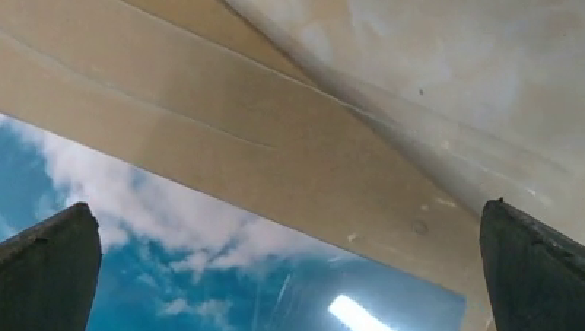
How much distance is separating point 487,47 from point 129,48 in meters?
0.115

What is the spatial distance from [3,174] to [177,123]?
0.089 meters

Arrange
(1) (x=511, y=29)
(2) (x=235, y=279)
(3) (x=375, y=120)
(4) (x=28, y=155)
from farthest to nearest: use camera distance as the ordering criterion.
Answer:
(4) (x=28, y=155) > (2) (x=235, y=279) > (3) (x=375, y=120) > (1) (x=511, y=29)

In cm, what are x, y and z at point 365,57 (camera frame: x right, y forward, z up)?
(2.1, 17.5, 3.0)

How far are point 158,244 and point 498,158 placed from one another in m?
0.122

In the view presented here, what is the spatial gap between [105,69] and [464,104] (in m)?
0.121

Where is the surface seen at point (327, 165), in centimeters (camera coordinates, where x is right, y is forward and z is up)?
(1.1, 18.9, 0.0)

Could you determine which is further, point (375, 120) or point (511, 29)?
point (375, 120)

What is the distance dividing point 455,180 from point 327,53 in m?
0.051

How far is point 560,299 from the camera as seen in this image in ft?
0.340

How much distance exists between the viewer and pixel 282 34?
184mm

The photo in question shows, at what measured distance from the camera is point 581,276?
0.098 metres

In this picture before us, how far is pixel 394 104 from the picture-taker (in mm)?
175

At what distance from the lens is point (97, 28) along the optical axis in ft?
0.694

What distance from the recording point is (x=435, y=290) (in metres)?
0.185

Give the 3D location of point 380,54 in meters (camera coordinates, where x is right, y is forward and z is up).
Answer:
(0.024, 0.174, 0.031)

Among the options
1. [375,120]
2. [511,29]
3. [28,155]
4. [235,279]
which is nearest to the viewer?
[511,29]

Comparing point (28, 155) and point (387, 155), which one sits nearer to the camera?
point (387, 155)

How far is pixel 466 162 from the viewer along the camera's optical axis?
0.171 metres

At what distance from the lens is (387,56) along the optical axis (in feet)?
0.568

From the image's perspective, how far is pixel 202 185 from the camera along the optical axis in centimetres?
21.1

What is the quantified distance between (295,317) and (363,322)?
0.024 metres

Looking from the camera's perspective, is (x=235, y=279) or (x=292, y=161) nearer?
(x=292, y=161)
